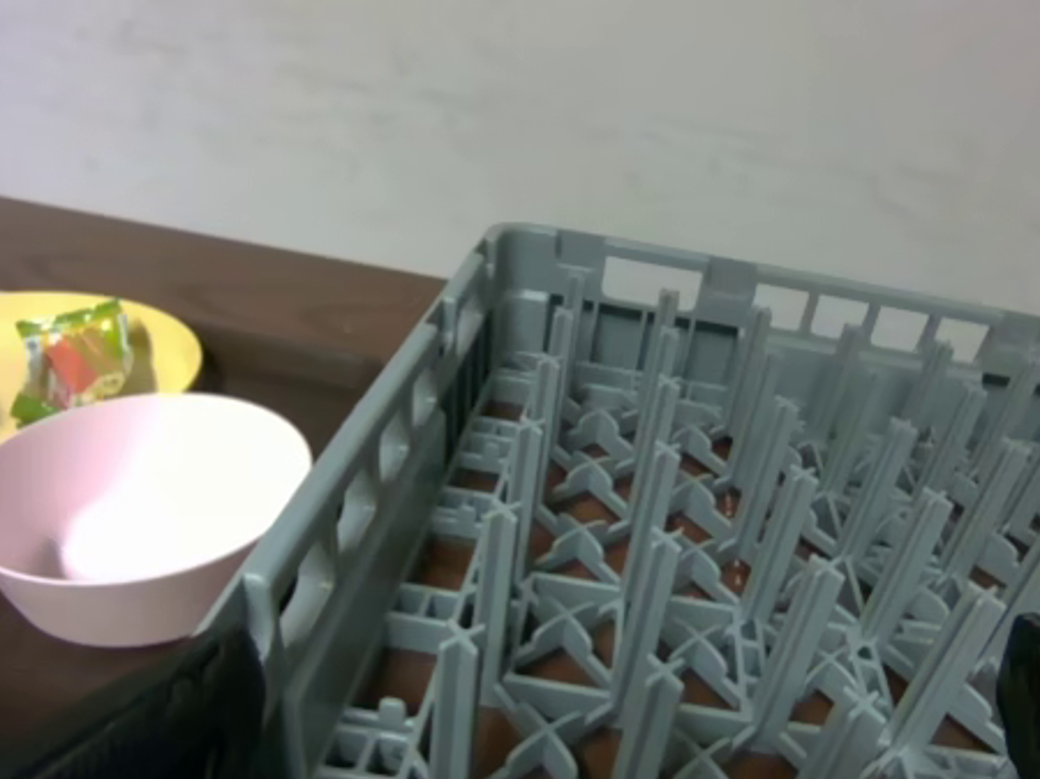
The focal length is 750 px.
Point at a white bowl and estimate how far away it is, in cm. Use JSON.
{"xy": [125, 521], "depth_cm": 32.2}
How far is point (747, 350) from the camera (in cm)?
45.4
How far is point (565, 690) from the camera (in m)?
0.276
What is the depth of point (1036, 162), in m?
0.537
